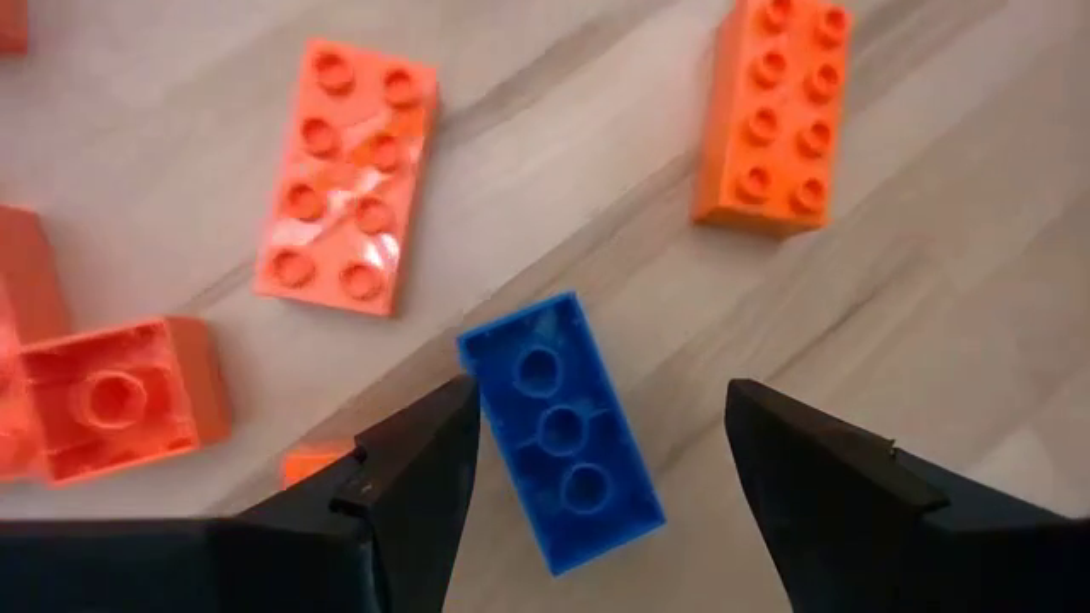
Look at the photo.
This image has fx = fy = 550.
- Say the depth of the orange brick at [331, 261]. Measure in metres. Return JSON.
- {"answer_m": 0.135}
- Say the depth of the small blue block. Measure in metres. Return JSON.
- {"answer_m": 0.140}
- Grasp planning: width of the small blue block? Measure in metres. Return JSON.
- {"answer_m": 0.032}
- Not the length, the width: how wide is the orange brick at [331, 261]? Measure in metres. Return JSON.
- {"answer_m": 0.032}
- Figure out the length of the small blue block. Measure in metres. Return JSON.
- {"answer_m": 0.064}
